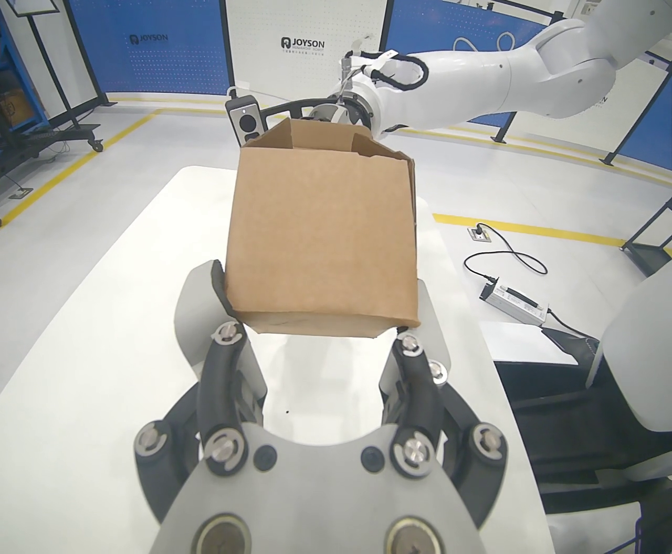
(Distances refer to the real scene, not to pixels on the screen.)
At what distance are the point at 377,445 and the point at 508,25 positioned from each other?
3343 mm

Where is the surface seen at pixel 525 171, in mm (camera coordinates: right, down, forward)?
(1889, -1021, 2213)

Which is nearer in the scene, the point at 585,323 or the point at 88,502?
the point at 88,502

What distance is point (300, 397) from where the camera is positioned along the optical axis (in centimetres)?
28.5

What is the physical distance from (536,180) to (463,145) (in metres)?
0.775

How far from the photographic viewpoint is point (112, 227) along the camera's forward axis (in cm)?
132.8

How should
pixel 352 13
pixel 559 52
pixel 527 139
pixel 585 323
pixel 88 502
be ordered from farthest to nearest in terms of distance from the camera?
pixel 527 139 > pixel 352 13 > pixel 585 323 > pixel 559 52 > pixel 88 502

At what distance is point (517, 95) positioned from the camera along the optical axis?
0.966 feet

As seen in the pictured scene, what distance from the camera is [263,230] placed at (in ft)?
0.336

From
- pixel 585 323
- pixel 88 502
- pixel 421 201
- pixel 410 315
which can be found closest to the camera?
pixel 410 315

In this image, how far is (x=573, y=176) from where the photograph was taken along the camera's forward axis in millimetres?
2244

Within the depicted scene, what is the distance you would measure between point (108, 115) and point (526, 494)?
381.2cm

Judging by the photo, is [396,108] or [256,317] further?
[396,108]

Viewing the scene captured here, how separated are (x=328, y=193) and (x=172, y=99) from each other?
3.552 meters

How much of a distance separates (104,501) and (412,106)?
52.4 centimetres

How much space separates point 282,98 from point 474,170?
200.7 cm

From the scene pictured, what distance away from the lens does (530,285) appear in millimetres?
1288

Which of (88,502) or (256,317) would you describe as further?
(88,502)

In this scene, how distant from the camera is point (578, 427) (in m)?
0.512

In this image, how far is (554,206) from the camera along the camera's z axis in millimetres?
1842

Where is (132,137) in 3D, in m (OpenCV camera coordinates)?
(-1.651, -1.263, 2.084)

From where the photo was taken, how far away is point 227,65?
91.86 inches

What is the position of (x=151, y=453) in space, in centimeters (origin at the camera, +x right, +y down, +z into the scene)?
(-4.6, 4.7, 6.5)
